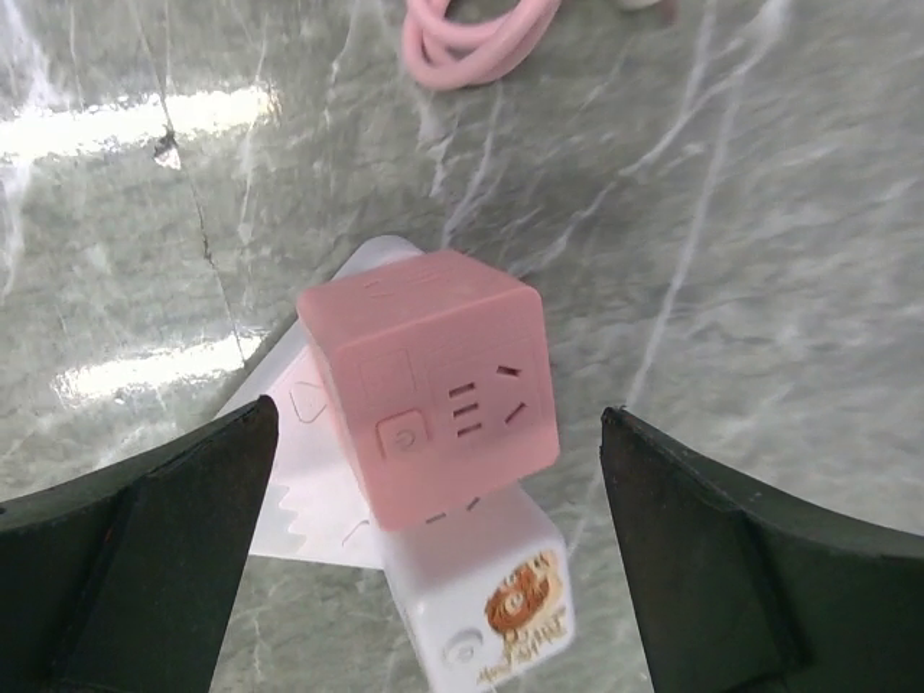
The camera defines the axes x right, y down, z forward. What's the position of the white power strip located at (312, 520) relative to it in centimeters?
(-5.6, 6.5, 21.5)

